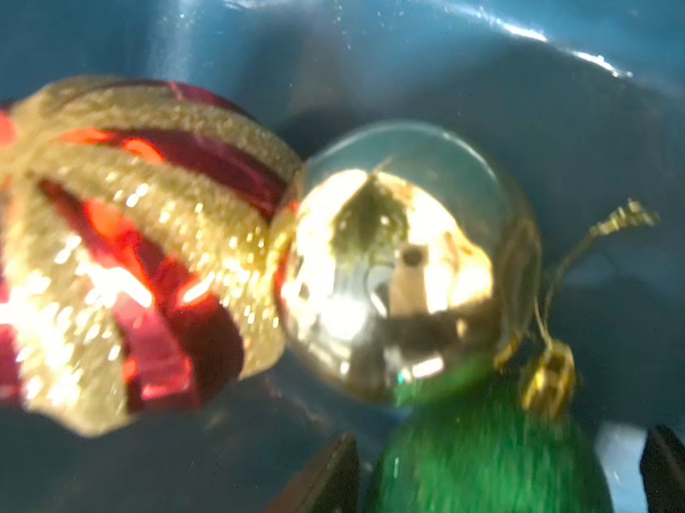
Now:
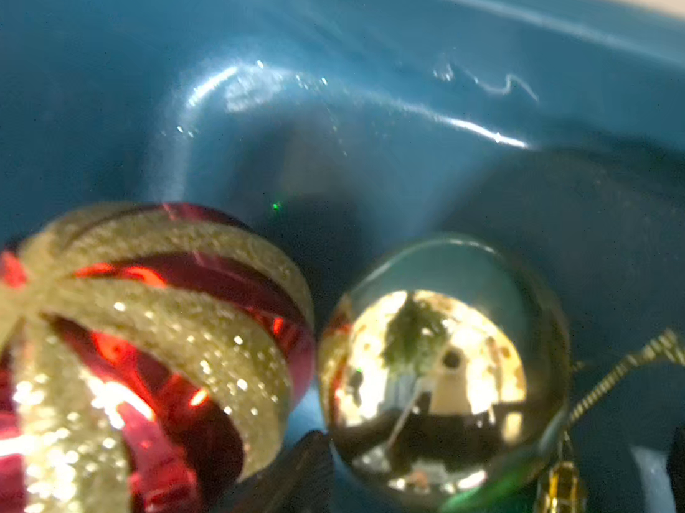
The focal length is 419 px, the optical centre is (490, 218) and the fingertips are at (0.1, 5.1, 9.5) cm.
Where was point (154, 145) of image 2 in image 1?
[156, 30]
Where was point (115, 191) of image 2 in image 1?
[116, 70]
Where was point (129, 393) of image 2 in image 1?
[121, 271]
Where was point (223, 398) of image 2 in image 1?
[221, 288]
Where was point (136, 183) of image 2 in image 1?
[138, 66]
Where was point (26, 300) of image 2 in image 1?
[12, 158]
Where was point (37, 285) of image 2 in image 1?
[24, 144]
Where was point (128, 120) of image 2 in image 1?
out of view
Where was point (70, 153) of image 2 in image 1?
[69, 27]
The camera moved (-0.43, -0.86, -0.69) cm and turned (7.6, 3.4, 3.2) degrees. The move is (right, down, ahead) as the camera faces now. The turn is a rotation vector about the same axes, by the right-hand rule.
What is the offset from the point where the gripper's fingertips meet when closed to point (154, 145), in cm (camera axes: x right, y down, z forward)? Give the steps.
In image 1: (156, 30)
Lens distortion: small, but non-square pixels can throw off triangulation
Depth ≈ 13.9 cm
Right of the camera = (x − centre x) × depth ÷ focal length = (154 − 490) × 13.9 ÷ 419 = -11.1 cm
Down from the camera = (y − centre y) × depth ÷ focal length = (145 − 218) × 13.9 ÷ 419 = -2.4 cm
From the fingertips = (right, down, depth) − fingertips = (-11.1, -2.4, 13.9) − (0.1, 5.1, 9.5) = (-11.2, -7.5, 4.4) cm
Would closing now pinch that exact spot? no
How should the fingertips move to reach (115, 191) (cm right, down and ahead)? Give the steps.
In image 1: (116, 70)
Lens distortion: small, but non-square pixels can throw off triangulation
Depth ≈ 13.4 cm
Right of the camera = (x − centre x) × depth ÷ focal length = (115 − 490) × 13.4 ÷ 419 = -12.0 cm
Down from the camera = (y − centre y) × depth ÷ focal length = (191 − 218) × 13.4 ÷ 419 = -0.9 cm
From the fingertips = (right, down, depth) − fingertips = (-12.0, -0.9, 13.4) − (0.1, 5.1, 9.5) = (-12.1, -6.0, 3.9) cm
Would closing now pinch that exact spot? no
